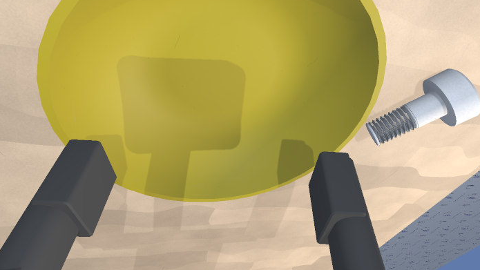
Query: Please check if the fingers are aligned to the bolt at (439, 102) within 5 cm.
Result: no
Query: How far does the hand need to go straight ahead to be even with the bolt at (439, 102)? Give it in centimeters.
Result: 5.5 cm forward.
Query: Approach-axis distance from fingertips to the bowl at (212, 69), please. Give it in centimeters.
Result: Something like 4.7 cm.
